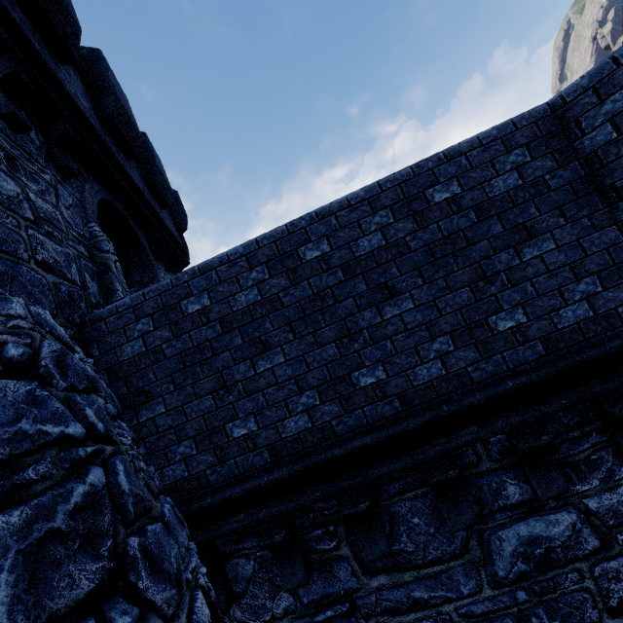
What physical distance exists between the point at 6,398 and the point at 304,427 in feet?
7.93

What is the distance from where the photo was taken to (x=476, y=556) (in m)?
3.48

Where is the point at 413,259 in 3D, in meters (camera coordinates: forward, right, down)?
(3.35, 1.09, -0.56)

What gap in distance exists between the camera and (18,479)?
1713 mm

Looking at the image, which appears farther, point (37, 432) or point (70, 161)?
point (70, 161)

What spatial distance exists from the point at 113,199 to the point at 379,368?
22.7 feet

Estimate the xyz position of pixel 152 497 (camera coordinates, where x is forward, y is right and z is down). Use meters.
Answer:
(2.41, -1.23, 1.44)

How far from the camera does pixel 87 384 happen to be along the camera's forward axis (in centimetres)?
250

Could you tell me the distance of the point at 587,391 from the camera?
3.11 m

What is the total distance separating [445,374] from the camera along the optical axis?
10.5 feet

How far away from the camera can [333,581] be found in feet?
12.0

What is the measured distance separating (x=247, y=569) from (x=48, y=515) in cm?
298

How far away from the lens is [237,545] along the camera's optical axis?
383 centimetres

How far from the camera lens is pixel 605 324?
3053 mm

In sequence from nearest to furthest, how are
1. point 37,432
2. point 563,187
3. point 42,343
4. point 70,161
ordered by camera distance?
point 37,432 < point 42,343 < point 563,187 < point 70,161

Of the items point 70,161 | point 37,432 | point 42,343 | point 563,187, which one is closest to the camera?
point 37,432

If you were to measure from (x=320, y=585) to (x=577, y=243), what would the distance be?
186 inches

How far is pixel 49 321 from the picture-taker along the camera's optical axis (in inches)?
110

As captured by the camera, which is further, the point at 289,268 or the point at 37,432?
the point at 289,268

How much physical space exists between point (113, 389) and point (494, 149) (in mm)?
5068

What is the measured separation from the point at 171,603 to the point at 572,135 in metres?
5.33

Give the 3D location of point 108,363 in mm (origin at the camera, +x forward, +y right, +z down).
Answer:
(3721, -2424, 622)

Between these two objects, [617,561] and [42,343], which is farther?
[617,561]
